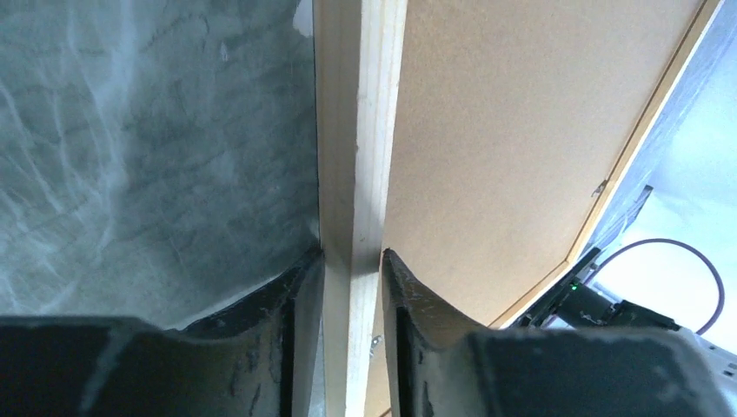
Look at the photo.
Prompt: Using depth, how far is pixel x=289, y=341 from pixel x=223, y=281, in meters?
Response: I get 0.050 m.

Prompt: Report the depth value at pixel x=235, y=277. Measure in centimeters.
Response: The depth is 13.0 cm.

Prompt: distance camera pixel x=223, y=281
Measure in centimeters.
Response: 12.7 cm or so.

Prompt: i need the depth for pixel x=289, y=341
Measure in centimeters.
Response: Estimated at 8.9 cm.

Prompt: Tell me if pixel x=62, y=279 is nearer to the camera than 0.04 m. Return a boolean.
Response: False

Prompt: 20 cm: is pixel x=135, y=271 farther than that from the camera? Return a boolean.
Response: False

